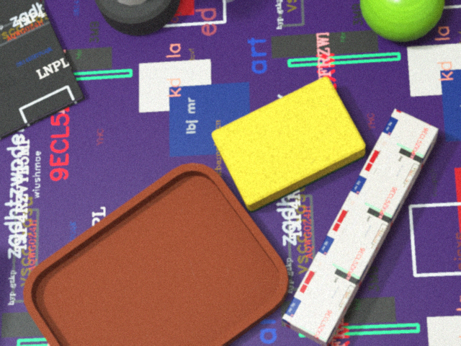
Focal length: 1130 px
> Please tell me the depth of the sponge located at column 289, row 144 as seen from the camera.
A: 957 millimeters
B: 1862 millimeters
A
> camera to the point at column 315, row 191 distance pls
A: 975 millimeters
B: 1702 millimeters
A
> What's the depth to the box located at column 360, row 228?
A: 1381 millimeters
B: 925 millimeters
B
